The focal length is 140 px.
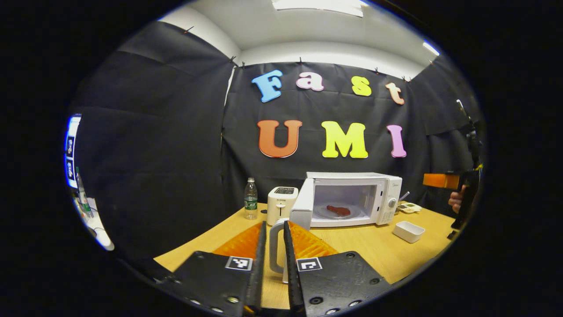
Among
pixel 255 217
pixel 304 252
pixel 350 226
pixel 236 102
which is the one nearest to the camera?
pixel 304 252

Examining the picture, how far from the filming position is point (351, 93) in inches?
34.90

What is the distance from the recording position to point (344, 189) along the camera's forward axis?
645 millimetres

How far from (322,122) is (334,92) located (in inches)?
12.75

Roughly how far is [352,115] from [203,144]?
1041 millimetres

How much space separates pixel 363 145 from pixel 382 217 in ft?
1.99

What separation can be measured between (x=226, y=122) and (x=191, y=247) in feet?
2.97

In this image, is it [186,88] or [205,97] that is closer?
[186,88]

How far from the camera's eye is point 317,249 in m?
0.08

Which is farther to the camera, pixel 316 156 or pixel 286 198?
pixel 316 156

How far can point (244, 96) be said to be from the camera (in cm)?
96.1

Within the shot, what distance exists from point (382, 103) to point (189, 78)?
140.2 cm

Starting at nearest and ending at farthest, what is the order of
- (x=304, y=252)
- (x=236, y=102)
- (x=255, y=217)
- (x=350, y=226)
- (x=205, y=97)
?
(x=304, y=252) → (x=350, y=226) → (x=255, y=217) → (x=205, y=97) → (x=236, y=102)

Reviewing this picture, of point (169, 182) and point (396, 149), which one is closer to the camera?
point (169, 182)

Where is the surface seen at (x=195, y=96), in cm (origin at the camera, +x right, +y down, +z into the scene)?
(-52.2, -45.1, 67.8)

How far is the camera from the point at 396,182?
38.8 centimetres

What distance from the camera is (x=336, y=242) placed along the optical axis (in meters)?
0.36

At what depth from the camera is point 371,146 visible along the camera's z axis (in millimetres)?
830

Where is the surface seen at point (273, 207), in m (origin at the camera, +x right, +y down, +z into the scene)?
(-0.023, 0.198, 0.499)

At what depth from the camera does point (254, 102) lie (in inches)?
37.73

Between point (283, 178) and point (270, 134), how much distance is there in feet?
1.09

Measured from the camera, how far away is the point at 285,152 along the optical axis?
2.965 ft

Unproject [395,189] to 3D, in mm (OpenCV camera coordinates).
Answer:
(441, 127, 388)
